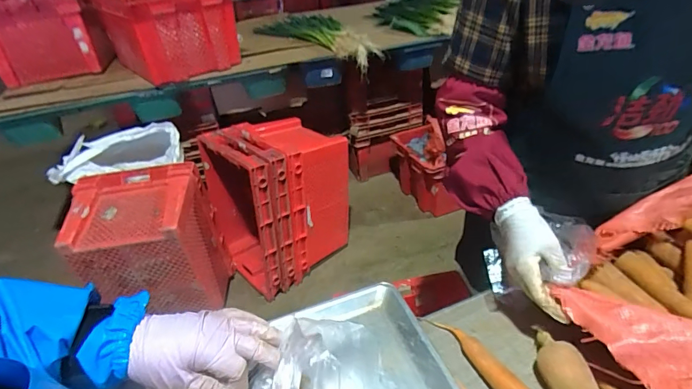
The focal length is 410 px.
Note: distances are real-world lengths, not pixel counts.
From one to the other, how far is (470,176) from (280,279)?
1.28 meters

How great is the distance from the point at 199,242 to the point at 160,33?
805 millimetres

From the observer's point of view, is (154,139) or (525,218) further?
(154,139)

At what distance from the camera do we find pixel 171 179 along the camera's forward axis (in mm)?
1507

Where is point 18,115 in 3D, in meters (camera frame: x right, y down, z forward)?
(-1.286, -0.312, 1.622)

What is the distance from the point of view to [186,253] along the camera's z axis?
1.43 m

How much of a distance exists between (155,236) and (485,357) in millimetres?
1114

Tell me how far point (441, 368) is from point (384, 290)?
0.423ft

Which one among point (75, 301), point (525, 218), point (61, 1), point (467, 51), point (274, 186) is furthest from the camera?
point (61, 1)

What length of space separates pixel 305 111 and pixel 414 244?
34.70 inches

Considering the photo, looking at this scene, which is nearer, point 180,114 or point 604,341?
point 604,341

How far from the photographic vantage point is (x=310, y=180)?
1697 millimetres

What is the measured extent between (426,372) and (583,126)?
0.44 metres

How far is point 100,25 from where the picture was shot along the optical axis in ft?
6.48

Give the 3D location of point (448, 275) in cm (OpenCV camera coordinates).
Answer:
(34.0, 26.9, 136.3)

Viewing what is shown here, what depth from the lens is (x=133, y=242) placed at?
4.343ft

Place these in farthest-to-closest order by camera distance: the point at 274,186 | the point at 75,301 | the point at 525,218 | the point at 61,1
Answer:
the point at 61,1 → the point at 274,186 → the point at 525,218 → the point at 75,301

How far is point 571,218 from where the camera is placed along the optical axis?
0.73 metres

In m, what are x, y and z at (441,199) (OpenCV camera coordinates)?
(0.503, 0.027, 2.176)

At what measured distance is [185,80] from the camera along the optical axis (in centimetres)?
173.9

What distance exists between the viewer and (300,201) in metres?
1.68

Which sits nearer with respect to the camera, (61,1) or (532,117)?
(532,117)

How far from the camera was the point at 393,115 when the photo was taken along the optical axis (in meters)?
2.45
